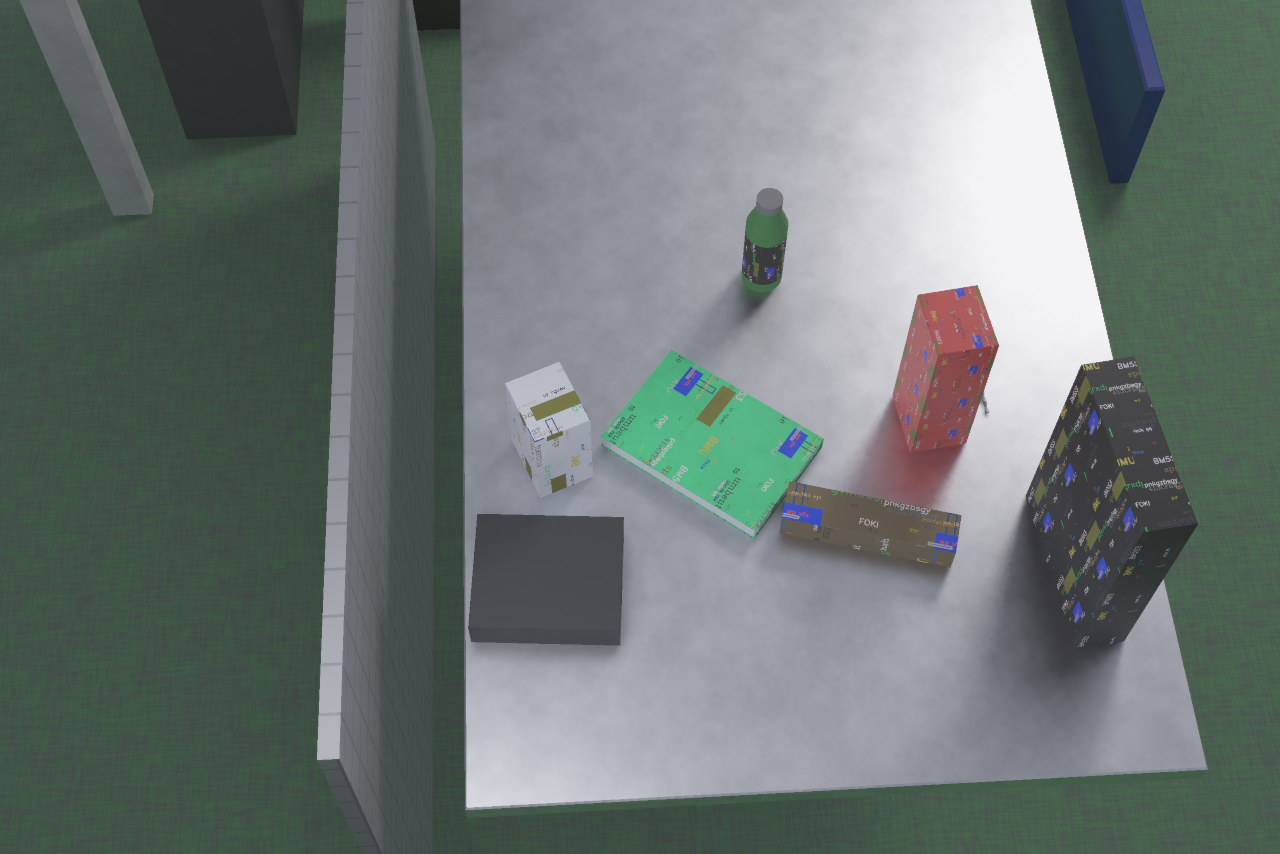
- camera-to-book at <712, 443> distance: 1.91 m
- sensor-to-box at <550, 429> distance: 1.80 m
- spatial distance the book at <712, 443> to the box at <550, 429>: 0.21 m
